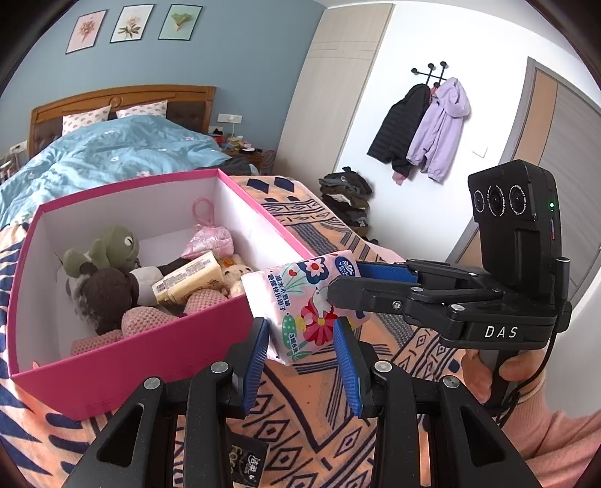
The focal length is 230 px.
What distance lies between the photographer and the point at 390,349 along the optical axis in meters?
0.296

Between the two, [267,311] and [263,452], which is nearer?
[267,311]

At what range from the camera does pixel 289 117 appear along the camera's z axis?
2.067 meters

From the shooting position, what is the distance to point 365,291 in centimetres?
11.7

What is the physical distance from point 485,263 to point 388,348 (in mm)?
191

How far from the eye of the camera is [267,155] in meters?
2.256

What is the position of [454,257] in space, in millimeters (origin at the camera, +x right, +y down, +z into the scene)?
(967, -50, 1246)

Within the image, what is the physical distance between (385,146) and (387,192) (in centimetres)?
33.4

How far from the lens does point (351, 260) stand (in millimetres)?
155

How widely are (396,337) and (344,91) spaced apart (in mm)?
1994

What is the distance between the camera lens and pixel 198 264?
0.699 ft

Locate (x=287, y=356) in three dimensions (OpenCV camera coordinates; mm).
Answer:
(-7, 47, 114)

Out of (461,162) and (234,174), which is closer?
(234,174)

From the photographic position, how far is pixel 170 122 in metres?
1.265

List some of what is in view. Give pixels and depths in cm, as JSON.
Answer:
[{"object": "cream tube", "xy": [188, 278], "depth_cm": 20.5}, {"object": "open pink box", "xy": [124, 353], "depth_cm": 10.6}, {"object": "green stuffed frog", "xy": [109, 248], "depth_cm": 20.1}, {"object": "brown plush toy", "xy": [109, 293], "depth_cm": 15.7}, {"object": "patterned orange bedspread", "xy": [323, 233], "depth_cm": 48.2}, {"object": "pink pouch", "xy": [210, 240], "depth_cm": 27.2}]

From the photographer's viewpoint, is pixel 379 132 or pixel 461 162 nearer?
pixel 461 162

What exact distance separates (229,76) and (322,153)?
45.99 inches

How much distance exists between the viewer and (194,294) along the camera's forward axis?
0.211 metres
